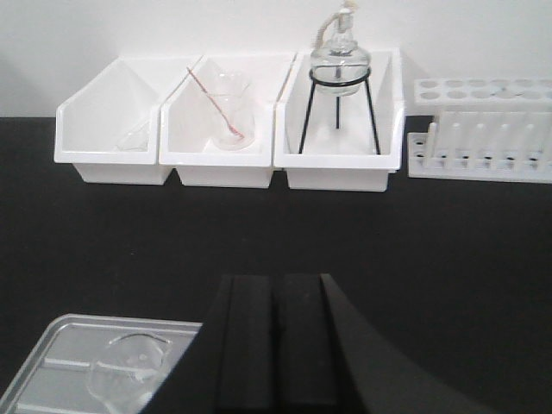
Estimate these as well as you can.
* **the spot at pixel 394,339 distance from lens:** 39.8 cm
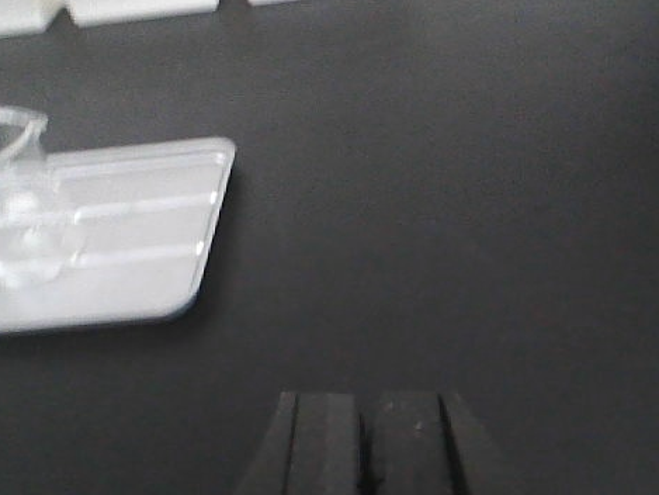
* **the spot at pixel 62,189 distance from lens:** 42.4 cm
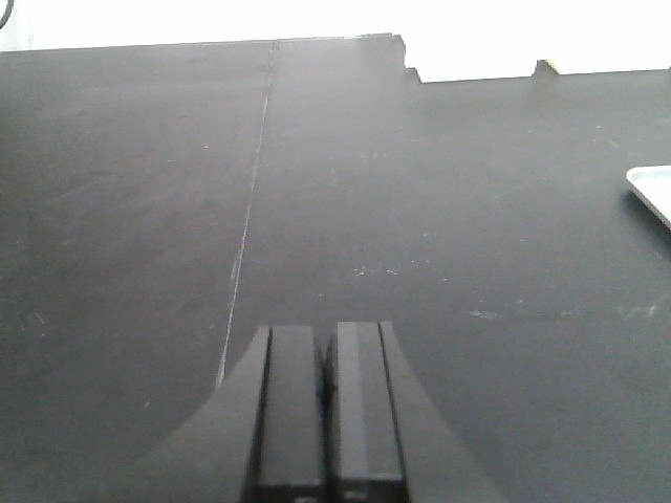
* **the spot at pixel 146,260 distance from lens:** 35.9 cm
